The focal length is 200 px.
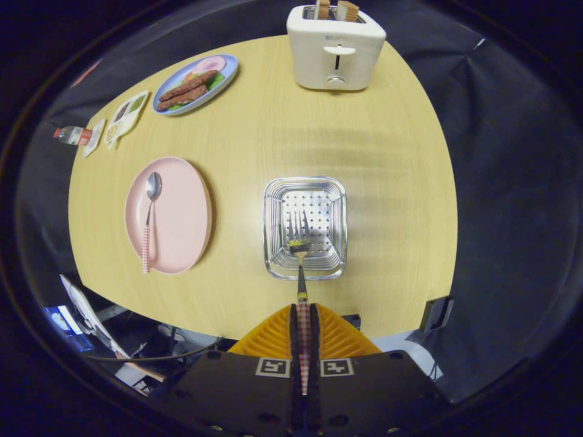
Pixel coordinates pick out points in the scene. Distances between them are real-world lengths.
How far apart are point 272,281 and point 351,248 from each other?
0.435 ft

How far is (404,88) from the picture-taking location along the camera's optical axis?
0.252m

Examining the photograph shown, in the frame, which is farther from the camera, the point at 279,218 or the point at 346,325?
the point at 279,218

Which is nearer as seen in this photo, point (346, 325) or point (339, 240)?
point (346, 325)

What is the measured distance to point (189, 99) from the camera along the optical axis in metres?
0.248

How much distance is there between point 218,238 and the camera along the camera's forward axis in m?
0.290

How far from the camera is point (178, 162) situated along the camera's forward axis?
27.3 centimetres

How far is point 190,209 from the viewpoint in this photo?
11.35 inches

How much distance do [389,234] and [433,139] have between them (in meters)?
0.223

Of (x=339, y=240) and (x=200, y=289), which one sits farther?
(x=200, y=289)

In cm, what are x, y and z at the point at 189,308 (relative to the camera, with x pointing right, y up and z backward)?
(-20.1, -19.3, -30.0)

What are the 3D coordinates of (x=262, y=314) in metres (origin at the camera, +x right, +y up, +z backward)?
(-0.052, -0.181, -0.287)

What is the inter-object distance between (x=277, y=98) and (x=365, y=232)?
0.293 m

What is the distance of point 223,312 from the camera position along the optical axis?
0.294 meters

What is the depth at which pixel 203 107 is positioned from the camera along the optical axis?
0.942 feet

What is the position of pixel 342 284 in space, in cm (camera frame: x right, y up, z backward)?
(7.6, -11.5, -27.5)

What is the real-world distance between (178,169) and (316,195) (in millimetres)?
237

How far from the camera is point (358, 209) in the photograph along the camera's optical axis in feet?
0.887

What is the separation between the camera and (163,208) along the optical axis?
29.4cm

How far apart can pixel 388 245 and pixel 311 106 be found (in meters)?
0.285

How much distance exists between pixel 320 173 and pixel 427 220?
19.3cm
